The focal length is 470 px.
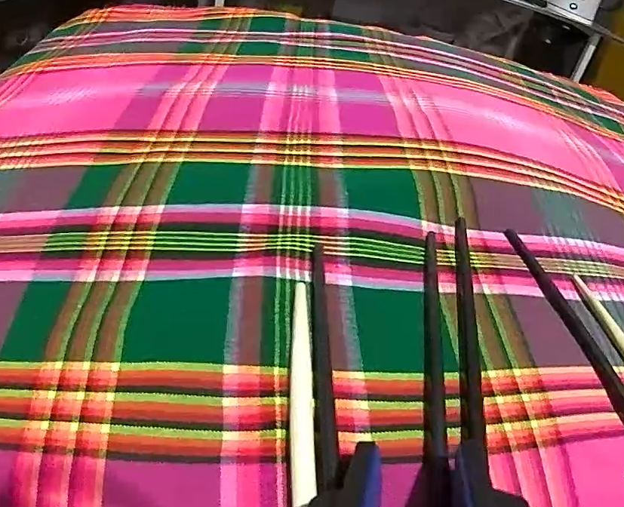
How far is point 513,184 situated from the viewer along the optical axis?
0.232 m

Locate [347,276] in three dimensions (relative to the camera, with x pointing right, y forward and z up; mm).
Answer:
(13, 169, -8)

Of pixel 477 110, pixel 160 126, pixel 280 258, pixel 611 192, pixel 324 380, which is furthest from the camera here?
pixel 477 110

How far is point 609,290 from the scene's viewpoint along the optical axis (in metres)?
0.185

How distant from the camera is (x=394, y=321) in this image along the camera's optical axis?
0.515ft

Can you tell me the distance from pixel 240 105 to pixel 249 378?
179 millimetres

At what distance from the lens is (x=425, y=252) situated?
18.5 cm

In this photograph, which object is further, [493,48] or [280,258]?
[493,48]

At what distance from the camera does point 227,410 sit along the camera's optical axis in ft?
0.414

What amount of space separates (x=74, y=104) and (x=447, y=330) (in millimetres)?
257

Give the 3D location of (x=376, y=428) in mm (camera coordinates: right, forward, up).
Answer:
(18, 127, -50)

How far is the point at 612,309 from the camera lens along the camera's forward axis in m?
0.175

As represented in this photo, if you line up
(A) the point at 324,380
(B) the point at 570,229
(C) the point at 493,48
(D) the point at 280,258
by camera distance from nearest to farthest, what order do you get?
(A) the point at 324,380
(D) the point at 280,258
(B) the point at 570,229
(C) the point at 493,48

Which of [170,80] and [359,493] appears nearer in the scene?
[359,493]

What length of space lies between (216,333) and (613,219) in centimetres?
22.4

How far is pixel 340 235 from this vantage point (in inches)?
7.29

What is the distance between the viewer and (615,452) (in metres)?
0.123

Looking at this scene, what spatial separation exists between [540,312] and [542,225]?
2.42 inches

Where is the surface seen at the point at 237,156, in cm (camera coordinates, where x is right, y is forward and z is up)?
(-3.7, 22.0, 4.7)

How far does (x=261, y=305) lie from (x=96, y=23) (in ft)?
1.371

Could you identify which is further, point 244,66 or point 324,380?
point 244,66

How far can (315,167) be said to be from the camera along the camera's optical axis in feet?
0.720

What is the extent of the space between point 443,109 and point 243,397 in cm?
23.3
